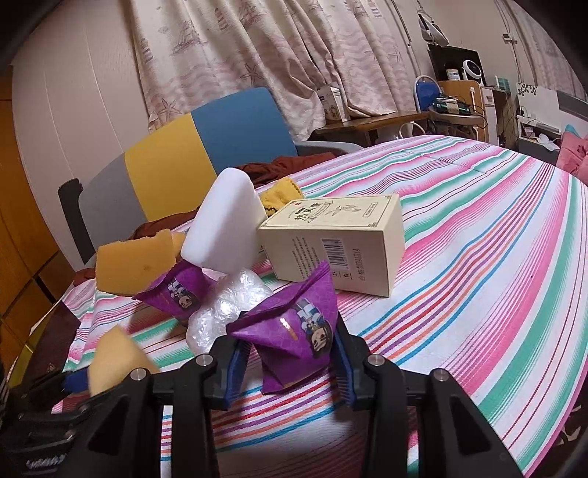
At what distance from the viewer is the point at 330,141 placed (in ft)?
3.203

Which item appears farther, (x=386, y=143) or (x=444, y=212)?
(x=386, y=143)

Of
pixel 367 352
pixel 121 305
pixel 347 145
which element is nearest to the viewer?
pixel 367 352

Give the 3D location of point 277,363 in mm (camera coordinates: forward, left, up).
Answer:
(90, 5, -47)

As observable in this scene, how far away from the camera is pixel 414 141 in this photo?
44.3 cm

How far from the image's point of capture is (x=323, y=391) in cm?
10.0

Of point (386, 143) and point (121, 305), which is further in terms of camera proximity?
point (386, 143)

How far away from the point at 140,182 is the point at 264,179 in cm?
63.4

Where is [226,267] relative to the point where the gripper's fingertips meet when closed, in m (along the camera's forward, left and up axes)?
(0.006, 0.039, 0.030)

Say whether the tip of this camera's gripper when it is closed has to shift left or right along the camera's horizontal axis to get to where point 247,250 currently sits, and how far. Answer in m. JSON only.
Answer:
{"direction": "left", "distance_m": 0.030}

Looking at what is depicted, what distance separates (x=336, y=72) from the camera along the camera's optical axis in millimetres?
884

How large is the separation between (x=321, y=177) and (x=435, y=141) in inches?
12.84

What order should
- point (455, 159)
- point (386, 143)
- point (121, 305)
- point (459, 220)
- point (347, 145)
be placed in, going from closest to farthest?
point (459, 220)
point (121, 305)
point (455, 159)
point (386, 143)
point (347, 145)

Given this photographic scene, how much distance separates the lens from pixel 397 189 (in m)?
0.257

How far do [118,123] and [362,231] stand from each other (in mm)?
1422

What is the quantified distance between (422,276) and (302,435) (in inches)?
4.88

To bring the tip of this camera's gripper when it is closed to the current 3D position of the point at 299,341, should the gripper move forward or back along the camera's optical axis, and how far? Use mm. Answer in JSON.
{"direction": "back", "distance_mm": 46}

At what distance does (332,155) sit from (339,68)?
75.0cm

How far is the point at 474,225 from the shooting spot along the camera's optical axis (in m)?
0.154

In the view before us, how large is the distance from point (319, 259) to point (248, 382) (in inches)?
3.59

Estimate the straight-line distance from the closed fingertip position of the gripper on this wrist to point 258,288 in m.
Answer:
0.030

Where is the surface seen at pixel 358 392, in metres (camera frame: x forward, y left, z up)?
(0.061, -0.022, -0.044)

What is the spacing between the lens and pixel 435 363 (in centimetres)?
8.7

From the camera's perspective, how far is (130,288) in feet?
0.511

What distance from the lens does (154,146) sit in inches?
31.41

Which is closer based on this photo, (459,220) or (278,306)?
(278,306)

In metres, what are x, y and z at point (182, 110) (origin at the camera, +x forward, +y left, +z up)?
(0.912, 0.565, 0.776)
